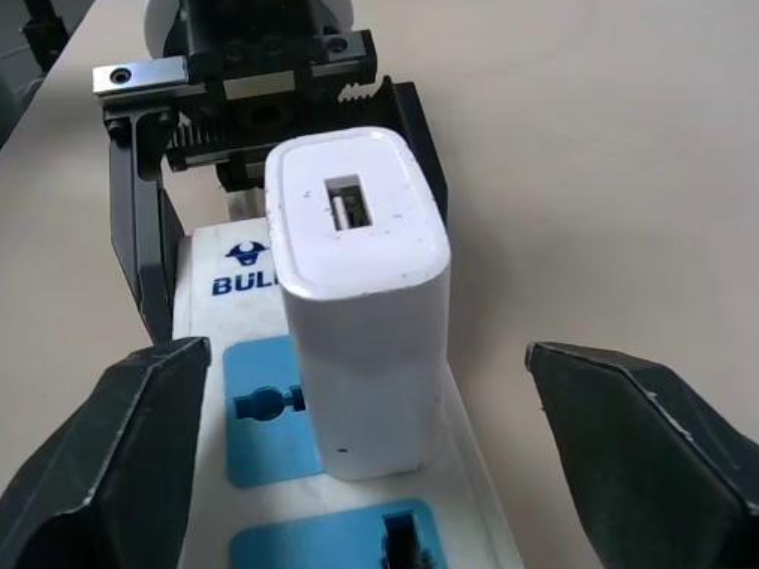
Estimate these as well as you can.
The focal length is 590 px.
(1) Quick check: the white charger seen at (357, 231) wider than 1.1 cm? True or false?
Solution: True.
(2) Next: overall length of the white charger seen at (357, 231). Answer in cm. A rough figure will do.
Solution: 6 cm.
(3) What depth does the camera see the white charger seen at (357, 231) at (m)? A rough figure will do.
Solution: 0.09 m.
